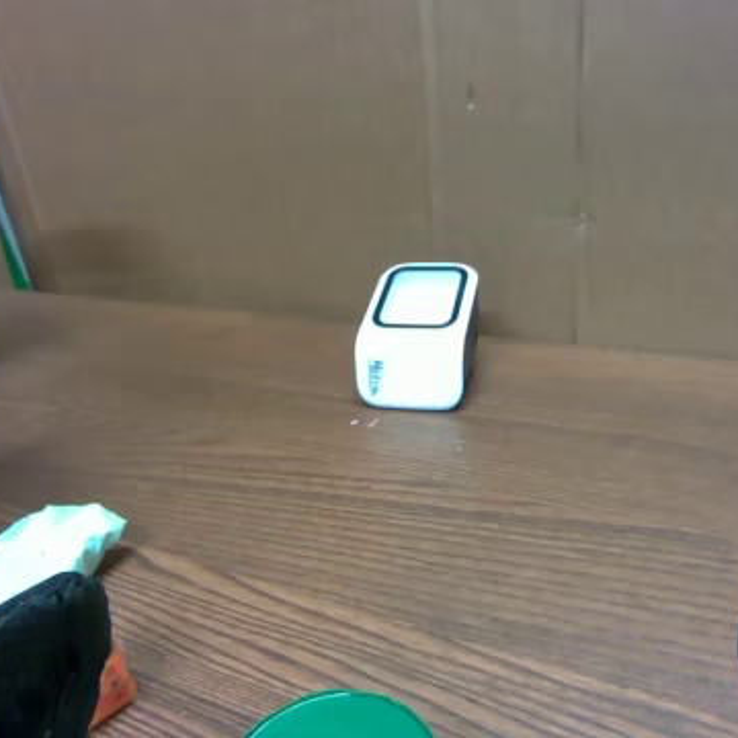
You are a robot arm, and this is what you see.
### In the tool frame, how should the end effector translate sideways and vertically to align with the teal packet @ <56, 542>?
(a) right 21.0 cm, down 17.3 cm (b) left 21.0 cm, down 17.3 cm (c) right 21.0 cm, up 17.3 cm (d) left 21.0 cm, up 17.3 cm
(b)

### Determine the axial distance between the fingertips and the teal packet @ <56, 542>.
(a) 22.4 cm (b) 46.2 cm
(a)

